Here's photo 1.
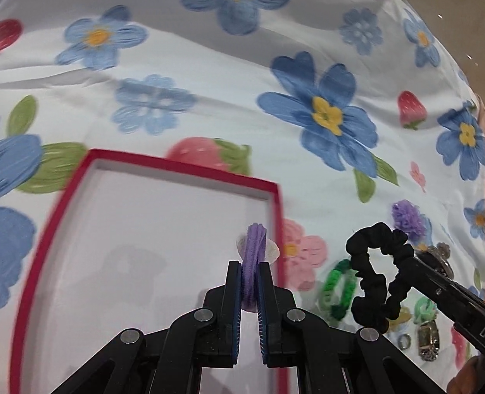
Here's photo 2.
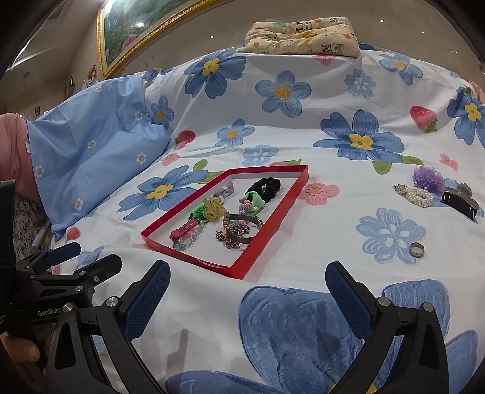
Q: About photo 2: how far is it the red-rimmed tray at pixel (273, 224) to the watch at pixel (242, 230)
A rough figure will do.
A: About 5 centimeters apart.
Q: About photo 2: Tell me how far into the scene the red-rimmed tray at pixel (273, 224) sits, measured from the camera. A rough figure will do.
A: About 25 centimeters.
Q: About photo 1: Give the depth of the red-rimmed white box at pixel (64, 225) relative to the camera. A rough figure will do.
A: Around 18 centimeters.
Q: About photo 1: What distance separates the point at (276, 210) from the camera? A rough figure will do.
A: Maybe 24 centimeters.
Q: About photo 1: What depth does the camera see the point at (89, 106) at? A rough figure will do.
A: Its depth is about 26 centimeters.
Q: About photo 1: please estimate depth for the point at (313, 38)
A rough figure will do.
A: Approximately 36 centimeters.
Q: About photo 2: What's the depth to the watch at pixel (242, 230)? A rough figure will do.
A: I'd say 27 centimeters.
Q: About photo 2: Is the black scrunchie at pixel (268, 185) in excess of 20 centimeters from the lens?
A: yes
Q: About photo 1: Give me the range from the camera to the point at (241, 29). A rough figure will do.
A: I'd estimate 33 centimeters.
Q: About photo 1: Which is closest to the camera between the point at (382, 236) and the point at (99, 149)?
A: That would be the point at (382, 236).
